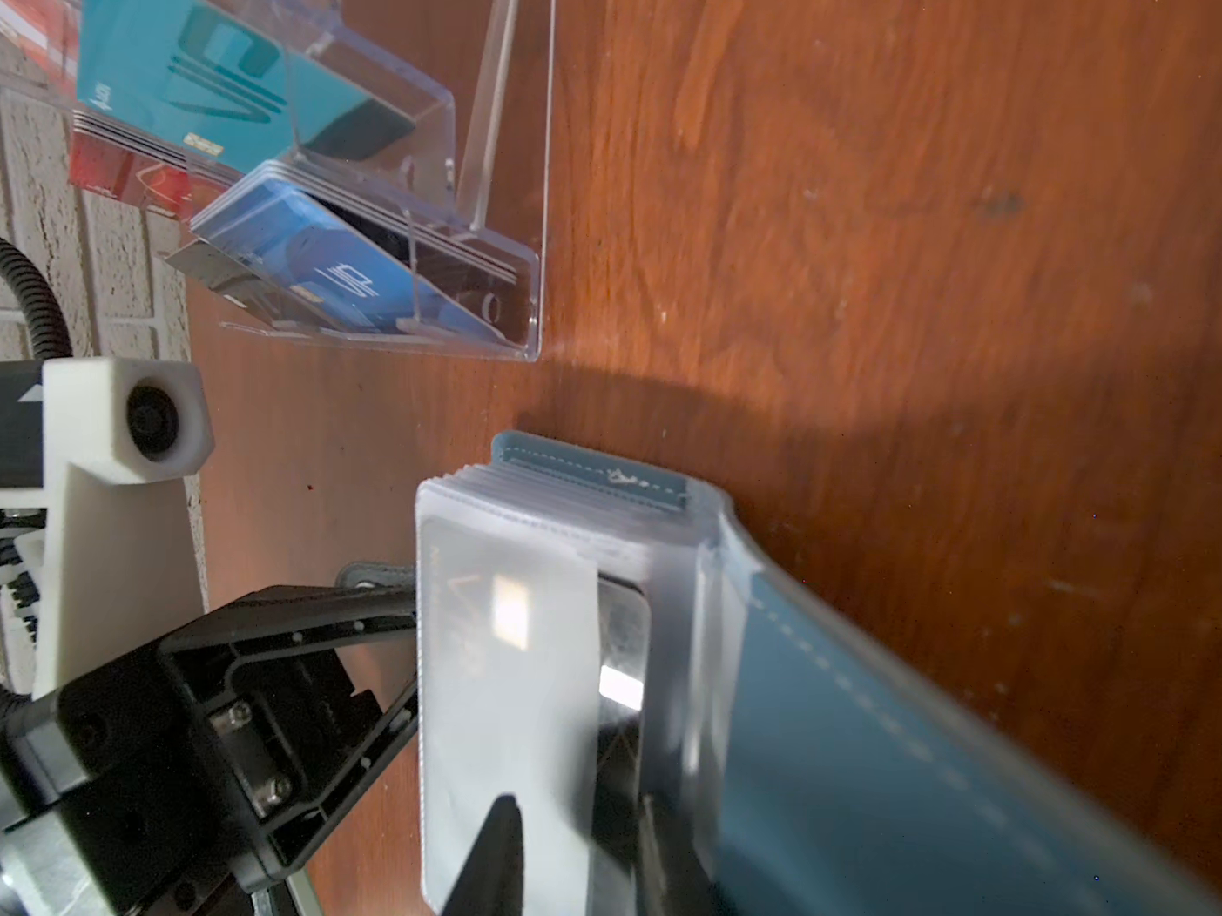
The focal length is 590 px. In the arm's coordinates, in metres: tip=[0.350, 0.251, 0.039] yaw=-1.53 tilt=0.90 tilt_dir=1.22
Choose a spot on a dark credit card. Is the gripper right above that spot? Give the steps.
Dark credit card: at (621, 651)
Where the gripper would land: (572, 827)
Error right in the image ≈ 0.006 m
Error up in the image ≈ 0.029 m
Image right, in the arm's axes = (cos(yaw), sin(yaw)) = (cos(-1.53), sin(-1.53)) = (0.041, -0.999)
Image up, in the arm's axes = (-sin(yaw), cos(yaw)) = (0.999, 0.041)
Move = error right × image right + error up × image up = 0.006 × (0.041, -0.999) + 0.029 × (0.999, 0.041) = (0.029, -0.005) m
Goal = tip + move = (0.350, 0.251) + (0.029, -0.005) = (0.379, 0.246) m
Length of the move = √(0.029² + (-0.005)²) = 0.029 m
Lined up (within 0.02 m)? 0.029 ≥ 0.02, so no
